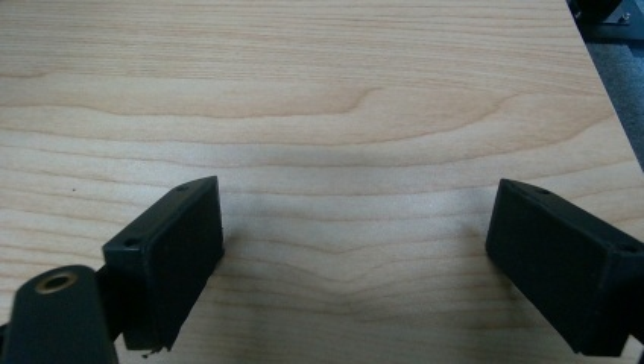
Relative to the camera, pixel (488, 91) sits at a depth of 13 cm.
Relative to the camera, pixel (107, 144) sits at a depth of 12 cm.
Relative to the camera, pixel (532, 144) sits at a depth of 12 cm.
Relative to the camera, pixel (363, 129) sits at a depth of 12 cm.
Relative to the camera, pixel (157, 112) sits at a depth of 13 cm.
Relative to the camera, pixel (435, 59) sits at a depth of 14 cm.
